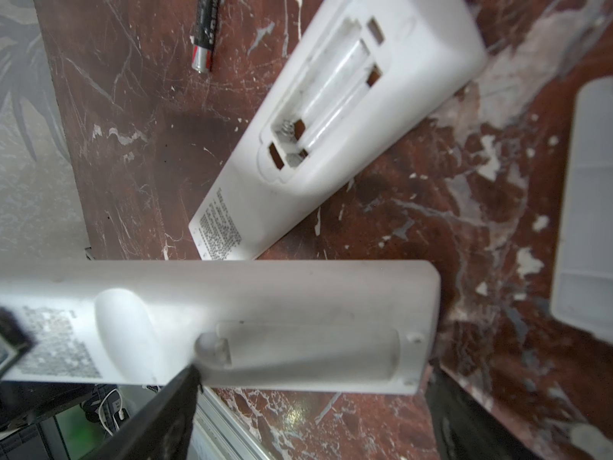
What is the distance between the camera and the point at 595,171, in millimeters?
Roughly 65 millimeters.

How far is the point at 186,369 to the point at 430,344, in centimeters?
Roughly 8 centimeters.

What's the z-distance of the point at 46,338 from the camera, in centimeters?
Roughly 9 centimeters.

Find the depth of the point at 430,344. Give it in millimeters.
Roughly 82 millimeters.

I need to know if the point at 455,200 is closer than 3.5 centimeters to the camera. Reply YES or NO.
NO.

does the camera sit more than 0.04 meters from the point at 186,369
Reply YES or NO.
YES.

